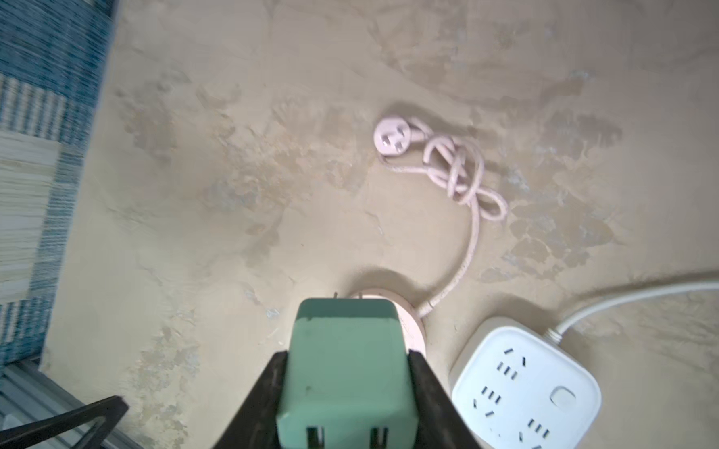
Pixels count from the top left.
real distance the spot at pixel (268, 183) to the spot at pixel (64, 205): 16.1 inches
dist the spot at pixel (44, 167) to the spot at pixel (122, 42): 8.8 inches
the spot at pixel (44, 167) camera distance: 15.8 inches
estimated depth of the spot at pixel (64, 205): 17.3 inches
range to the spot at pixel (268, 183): 12.8 inches
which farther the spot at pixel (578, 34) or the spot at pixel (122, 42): The spot at pixel (122, 42)
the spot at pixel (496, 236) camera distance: 10.7 inches
